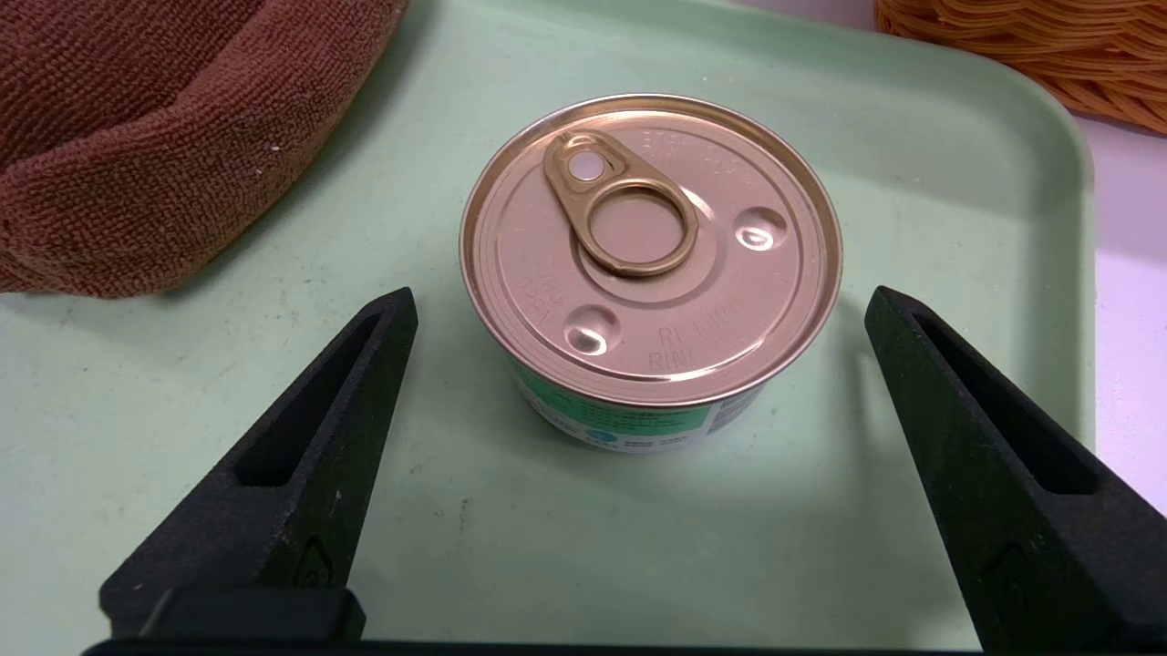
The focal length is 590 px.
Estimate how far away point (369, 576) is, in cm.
11.5
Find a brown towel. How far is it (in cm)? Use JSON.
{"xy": [176, 98], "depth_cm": 11.3}
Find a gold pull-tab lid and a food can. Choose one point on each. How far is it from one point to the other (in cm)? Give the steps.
Gold pull-tab lid: pixel (593, 169), depth ~ 10.9 cm
Food can: pixel (654, 242), depth ~ 10.4 cm
Offset in the image plane ~ 1.8 cm
Depth offset = 10.9 - 10.4 = 0.5 cm
Distance = sqrt(offset in the image plane**2 + depth offset**2) = sqrt(1.8**2 + 0.5**2) = 1.9 cm
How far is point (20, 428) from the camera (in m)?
0.130
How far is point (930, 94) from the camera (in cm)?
16.4
